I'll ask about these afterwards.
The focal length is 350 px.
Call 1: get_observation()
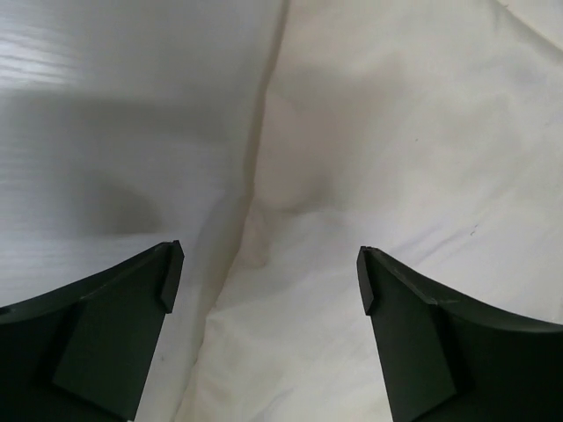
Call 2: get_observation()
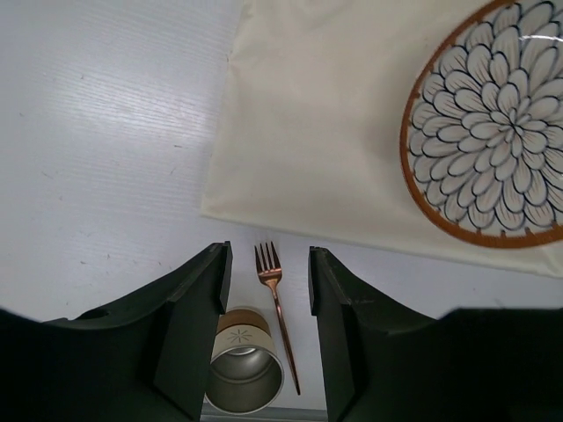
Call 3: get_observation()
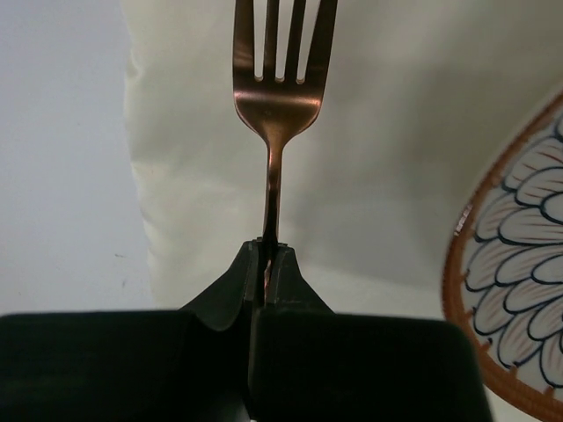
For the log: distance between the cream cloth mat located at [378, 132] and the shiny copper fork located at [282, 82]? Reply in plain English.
Roughly 49 millimeters in a straight line.
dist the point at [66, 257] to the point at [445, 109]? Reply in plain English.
Estimated: 245 millimeters.
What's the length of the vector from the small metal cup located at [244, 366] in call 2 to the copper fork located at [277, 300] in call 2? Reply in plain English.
My estimate is 80 millimeters.
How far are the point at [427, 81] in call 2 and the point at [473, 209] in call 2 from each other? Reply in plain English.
That's roughly 119 millimeters.
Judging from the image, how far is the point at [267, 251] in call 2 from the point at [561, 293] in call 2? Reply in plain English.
407 millimeters or so.
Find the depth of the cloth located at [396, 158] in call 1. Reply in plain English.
I'd say 187 millimeters.
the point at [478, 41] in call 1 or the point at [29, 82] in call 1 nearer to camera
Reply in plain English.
The point at [29, 82] in call 1 is nearer.
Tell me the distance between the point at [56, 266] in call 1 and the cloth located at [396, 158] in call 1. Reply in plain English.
Estimated: 170 millimeters.
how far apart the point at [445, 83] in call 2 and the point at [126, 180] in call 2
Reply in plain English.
They're about 298 millimeters apart.
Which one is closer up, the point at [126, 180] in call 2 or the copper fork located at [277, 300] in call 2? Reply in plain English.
The point at [126, 180] in call 2, it seems.
